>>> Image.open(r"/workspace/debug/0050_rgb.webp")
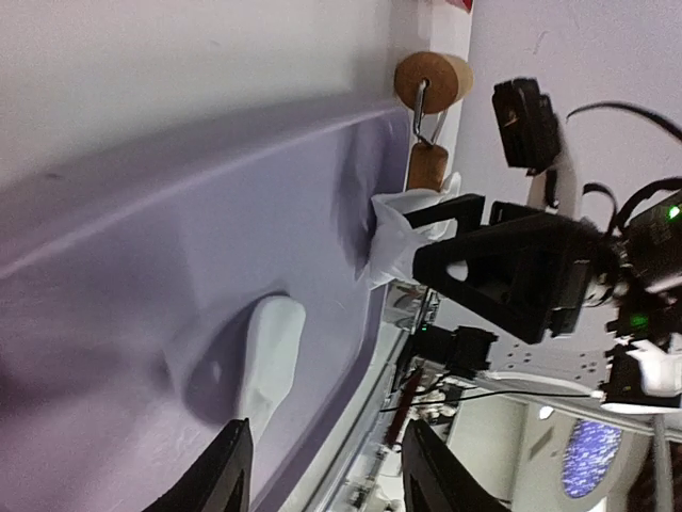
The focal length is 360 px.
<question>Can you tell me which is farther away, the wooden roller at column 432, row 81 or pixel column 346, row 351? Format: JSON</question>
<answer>{"estimate": "pixel column 346, row 351"}</answer>
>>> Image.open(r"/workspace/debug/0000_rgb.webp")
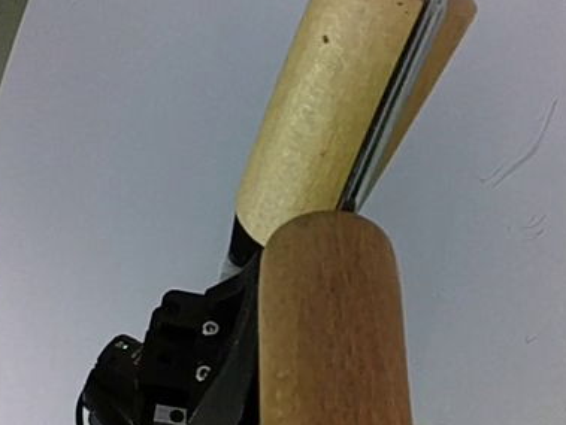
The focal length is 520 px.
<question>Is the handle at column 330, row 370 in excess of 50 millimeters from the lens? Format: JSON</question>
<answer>{"estimate": true}</answer>
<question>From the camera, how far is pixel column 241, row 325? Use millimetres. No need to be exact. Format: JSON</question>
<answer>{"estimate_mm": 173}</answer>
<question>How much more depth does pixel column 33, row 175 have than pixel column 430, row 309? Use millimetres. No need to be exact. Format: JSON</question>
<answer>{"estimate_mm": 115}</answer>
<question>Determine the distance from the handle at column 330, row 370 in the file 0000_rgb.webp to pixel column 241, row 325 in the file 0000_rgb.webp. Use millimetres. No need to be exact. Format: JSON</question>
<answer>{"estimate_mm": 89}</answer>
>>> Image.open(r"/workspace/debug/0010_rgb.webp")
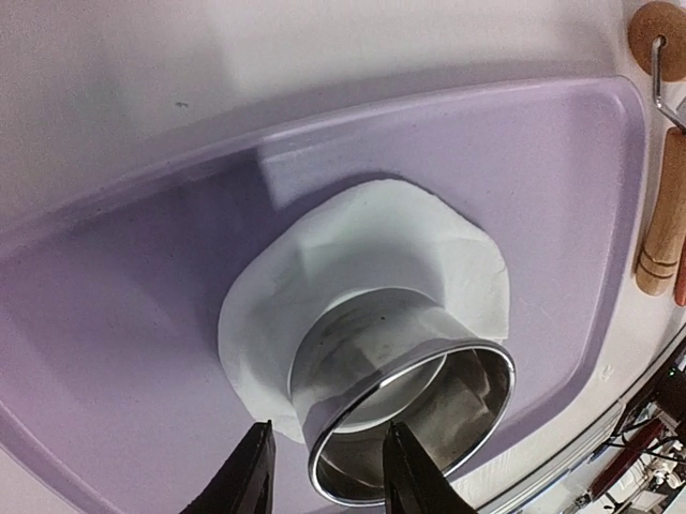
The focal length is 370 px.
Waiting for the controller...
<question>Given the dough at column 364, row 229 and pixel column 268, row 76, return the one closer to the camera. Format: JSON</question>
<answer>{"estimate": "pixel column 268, row 76"}</answer>
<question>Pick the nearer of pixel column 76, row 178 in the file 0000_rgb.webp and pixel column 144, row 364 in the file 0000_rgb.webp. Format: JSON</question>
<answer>{"estimate": "pixel column 144, row 364 in the file 0000_rgb.webp"}</answer>
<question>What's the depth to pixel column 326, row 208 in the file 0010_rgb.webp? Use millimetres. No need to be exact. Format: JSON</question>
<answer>{"estimate_mm": 100}</answer>
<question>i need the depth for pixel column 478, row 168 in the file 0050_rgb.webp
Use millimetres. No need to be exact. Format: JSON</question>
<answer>{"estimate_mm": 594}</answer>
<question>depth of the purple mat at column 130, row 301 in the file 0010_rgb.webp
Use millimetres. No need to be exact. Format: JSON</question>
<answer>{"estimate_mm": 94}</answer>
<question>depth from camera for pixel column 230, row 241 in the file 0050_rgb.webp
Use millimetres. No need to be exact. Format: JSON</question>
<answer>{"estimate_mm": 109}</answer>
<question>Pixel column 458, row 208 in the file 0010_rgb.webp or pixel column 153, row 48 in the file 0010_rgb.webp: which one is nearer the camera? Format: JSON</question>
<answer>{"estimate": "pixel column 153, row 48 in the file 0010_rgb.webp"}</answer>
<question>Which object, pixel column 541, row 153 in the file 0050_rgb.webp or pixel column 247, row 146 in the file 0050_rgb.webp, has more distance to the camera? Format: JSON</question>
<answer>{"estimate": "pixel column 541, row 153 in the file 0050_rgb.webp"}</answer>
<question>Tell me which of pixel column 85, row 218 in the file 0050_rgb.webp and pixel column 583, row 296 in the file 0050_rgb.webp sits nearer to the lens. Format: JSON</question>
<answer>{"estimate": "pixel column 85, row 218 in the file 0050_rgb.webp"}</answer>
